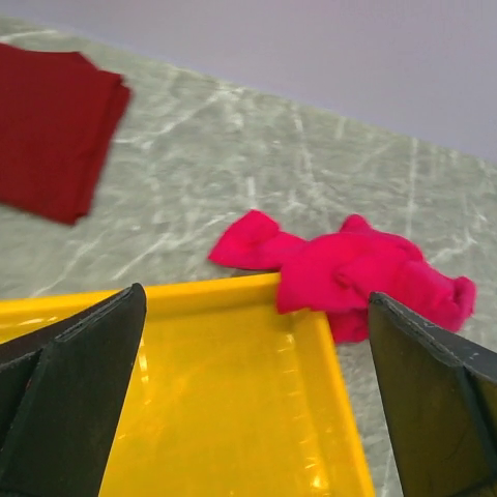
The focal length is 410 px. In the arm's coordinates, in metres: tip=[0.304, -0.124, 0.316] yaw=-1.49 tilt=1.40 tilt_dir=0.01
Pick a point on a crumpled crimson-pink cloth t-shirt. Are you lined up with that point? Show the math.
Crumpled crimson-pink cloth t-shirt: at (356, 274)
Spot straight below the gripper: (144, 403)
Gap right in the picture ≈ 0.195 m
Gap up in the picture ≈ 0.139 m
Picture right, in the arm's axes = (cos(yaw), sin(yaw)) = (cos(-1.49), sin(-1.49)) = (0.081, -0.997)
Picture up, in the arm's axes = (-sin(yaw), cos(yaw)) = (0.997, 0.081)
Move = gap right · picture right + gap up · picture up = 0.195 · (0.081, -0.997) + 0.139 · (0.997, 0.081) = (0.154, -0.183) m
Goal = tip + move = (0.304, -0.124) + (0.154, -0.183) = (0.458, -0.307) m
Length of the move = √(0.154² + (-0.183)²) = 0.239 m
Lined up (within 0.02 m)? 0.239 ≥ 0.02, so no
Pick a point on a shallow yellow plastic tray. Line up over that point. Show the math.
Shallow yellow plastic tray: at (201, 292)
Spot straight below the gripper: (144, 403)
Gap right in the picture ≈ 0.030 m
Gap up in the picture ≈ 0.097 m
Picture right, in the arm's axes = (cos(yaw), sin(yaw)) = (cos(-1.49), sin(-1.49)) = (0.081, -0.997)
Picture up, in the arm's axes = (-sin(yaw), cos(yaw)) = (0.997, 0.081)
Move = gap right · picture right + gap up · picture up = 0.030 · (0.081, -0.997) + 0.097 · (0.997, 0.081) = (0.099, -0.022) m
Goal = tip + move = (0.304, -0.124) + (0.099, -0.022) = (0.403, -0.146) m
Length of the move = √(0.099² + (-0.022)²) = 0.101 m
Already lined up (within 0.02 m)? 0.101 ≥ 0.02, so no
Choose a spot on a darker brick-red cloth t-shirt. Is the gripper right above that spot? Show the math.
Darker brick-red cloth t-shirt: at (15, 124)
Spot straight below the gripper: (144, 403)
Gap right in the picture ≈ -0.188 m
Gap up in the picture ≈ 0.271 m
Picture right, in the arm's axes = (cos(yaw), sin(yaw)) = (cos(-1.49), sin(-1.49)) = (0.081, -0.997)
Picture up, in the arm's axes = (-sin(yaw), cos(yaw)) = (0.997, 0.081)
Move = gap right · picture right + gap up · picture up = -0.188 · (0.081, -0.997) + 0.271 · (0.997, 0.081) = (0.255, 0.209) m
Goal = tip + move = (0.304, -0.124) + (0.255, 0.209) = (0.559, 0.085) m
Length of the move = √(0.255² + 0.209²) = 0.330 m
Lined up (within 0.02 m)? 0.330 ≥ 0.02, so no
